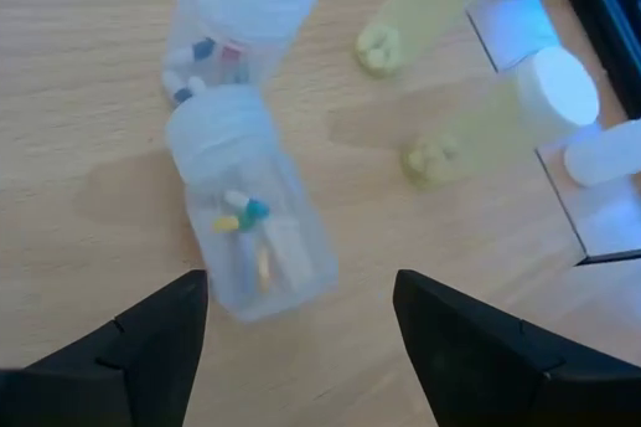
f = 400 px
Is the white bottle at (608,157) located at the right of the gripper, in this picture? -> yes
How far forward along the gripper's axis does the white bottle at (608,157) sit relative to the gripper's fingertips? Use a full sentence. -> The approach depth from the fingertips to the white bottle at (608,157) is about 17 centimetres.
